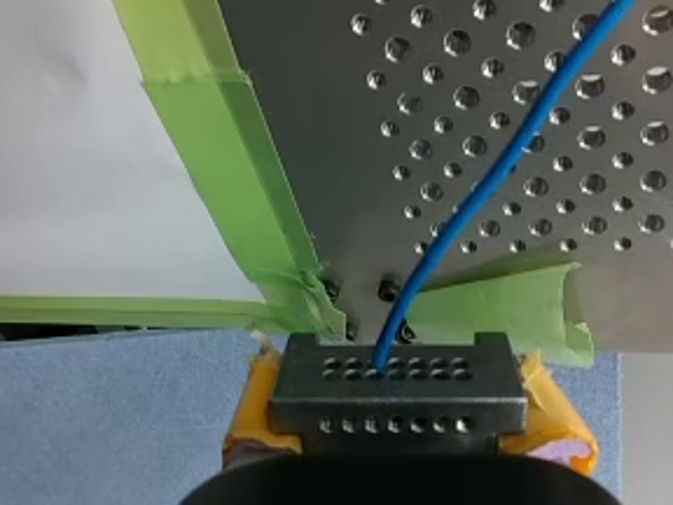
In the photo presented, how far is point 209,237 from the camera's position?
33.7cm

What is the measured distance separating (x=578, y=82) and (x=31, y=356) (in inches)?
14.08

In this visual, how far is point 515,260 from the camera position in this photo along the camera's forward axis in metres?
0.292

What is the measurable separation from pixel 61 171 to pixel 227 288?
0.094 m

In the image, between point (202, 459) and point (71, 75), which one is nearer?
point (71, 75)

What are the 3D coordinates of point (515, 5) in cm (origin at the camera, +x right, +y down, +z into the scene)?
(5.5, -7.6, 21.7)

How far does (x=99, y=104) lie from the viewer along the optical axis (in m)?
0.295

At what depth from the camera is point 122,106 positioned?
0.291 meters

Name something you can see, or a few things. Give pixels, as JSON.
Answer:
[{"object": "blue cable", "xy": [494, 181]}]

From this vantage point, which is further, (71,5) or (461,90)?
(71,5)

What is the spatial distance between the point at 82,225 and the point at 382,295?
0.153 m

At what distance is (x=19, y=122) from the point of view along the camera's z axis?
31.7cm

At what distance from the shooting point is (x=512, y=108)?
24.1 cm

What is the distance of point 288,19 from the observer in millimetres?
242

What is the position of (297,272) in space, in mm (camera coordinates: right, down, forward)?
(-18, 9, 335)

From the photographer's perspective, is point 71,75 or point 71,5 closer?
point 71,5

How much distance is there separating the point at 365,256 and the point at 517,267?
0.067m

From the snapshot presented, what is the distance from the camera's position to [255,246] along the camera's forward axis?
13.03 inches
